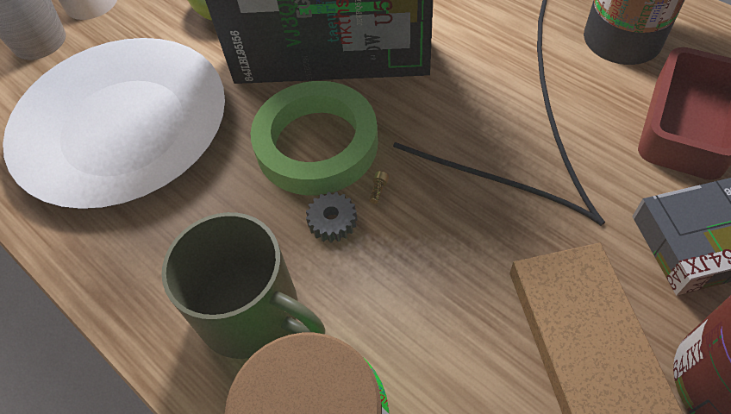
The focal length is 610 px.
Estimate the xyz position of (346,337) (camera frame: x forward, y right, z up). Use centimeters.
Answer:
(45.5, -1.4, -9.8)

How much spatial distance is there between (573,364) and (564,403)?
2.6 cm

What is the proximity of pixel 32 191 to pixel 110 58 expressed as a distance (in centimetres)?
16.7

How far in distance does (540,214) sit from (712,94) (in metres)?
0.211

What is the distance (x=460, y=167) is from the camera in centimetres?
52.6

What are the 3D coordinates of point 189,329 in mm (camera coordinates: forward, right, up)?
(466, -135, -94)

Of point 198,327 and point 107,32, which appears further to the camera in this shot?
point 107,32

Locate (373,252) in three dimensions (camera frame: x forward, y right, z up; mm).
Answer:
(492, 7, -37)

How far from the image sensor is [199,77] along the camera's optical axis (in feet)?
1.933

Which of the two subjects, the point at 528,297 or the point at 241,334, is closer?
the point at 241,334

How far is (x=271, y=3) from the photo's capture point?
0.518 meters

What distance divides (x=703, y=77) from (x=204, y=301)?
1.582 ft

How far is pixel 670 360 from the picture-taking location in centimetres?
43.1

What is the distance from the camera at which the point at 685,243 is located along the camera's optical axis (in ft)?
1.470

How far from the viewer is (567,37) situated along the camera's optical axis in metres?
0.609

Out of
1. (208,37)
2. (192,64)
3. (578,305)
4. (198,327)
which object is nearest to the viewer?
(198,327)

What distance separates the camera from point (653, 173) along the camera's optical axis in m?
0.516

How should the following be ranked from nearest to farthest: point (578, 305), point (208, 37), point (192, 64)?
point (578, 305) → point (192, 64) → point (208, 37)

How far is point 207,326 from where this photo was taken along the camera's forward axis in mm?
398

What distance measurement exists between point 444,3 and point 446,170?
8.63 inches

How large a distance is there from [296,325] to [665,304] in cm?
27.5

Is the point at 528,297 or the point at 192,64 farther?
the point at 192,64

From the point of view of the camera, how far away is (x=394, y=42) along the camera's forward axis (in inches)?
21.89
